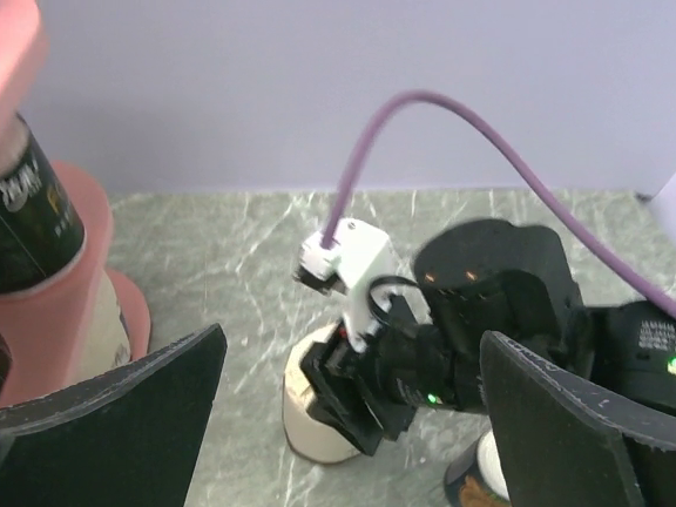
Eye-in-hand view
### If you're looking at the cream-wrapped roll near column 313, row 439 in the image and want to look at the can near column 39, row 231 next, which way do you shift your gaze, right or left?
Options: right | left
left

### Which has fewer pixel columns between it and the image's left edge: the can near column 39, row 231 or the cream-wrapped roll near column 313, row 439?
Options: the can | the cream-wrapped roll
the can

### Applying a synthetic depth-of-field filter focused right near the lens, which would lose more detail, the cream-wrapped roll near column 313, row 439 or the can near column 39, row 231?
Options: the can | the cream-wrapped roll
the cream-wrapped roll

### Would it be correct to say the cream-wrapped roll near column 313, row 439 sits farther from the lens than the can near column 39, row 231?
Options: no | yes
yes

